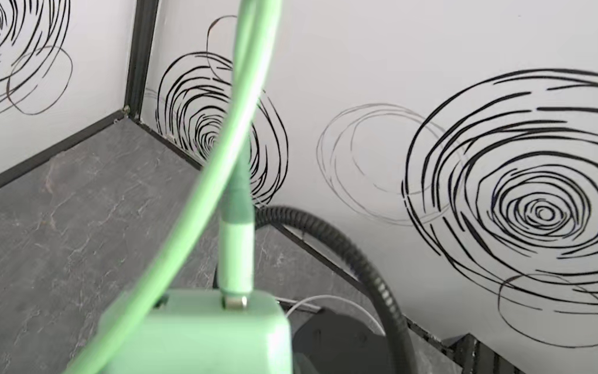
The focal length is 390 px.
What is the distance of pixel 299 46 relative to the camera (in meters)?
0.61

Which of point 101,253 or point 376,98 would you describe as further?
point 376,98

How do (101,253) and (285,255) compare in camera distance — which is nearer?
(101,253)

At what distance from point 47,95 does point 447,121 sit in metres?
0.61

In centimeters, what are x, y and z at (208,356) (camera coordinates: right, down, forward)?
(-1.8, 3.1, 7.8)

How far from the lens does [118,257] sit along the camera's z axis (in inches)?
21.72

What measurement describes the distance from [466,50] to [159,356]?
548 mm

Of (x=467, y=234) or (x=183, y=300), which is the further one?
(x=467, y=234)

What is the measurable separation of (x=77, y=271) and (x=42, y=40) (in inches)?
13.10

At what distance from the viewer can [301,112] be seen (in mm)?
667

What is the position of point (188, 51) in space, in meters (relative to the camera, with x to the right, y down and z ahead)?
(-0.206, -0.238, 0.697)

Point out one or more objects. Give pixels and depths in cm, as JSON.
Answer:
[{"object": "plug", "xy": [194, 368], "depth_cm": 7.8}]

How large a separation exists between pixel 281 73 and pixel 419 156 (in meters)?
0.23

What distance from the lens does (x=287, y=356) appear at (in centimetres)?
8.5

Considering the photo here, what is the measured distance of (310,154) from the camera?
698mm

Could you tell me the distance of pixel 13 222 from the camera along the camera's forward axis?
507mm

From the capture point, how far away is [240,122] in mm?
73

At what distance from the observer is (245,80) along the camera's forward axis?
0.239 feet
